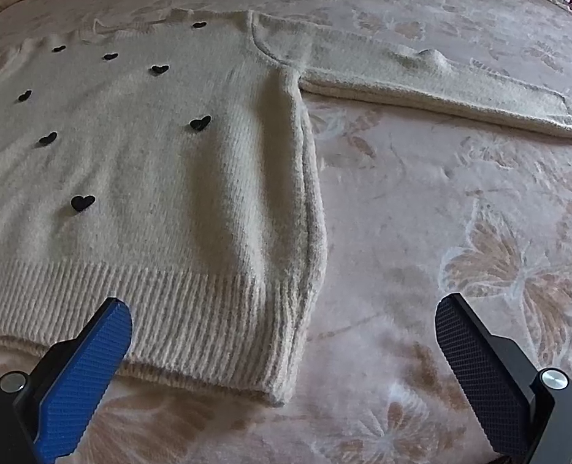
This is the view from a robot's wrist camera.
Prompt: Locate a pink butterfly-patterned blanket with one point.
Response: (497, 214)

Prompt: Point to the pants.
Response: I don't see the pants anywhere in the frame.

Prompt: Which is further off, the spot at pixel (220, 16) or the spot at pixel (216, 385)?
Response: the spot at pixel (220, 16)

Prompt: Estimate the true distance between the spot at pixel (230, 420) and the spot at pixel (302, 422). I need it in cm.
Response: 3.9 centimeters

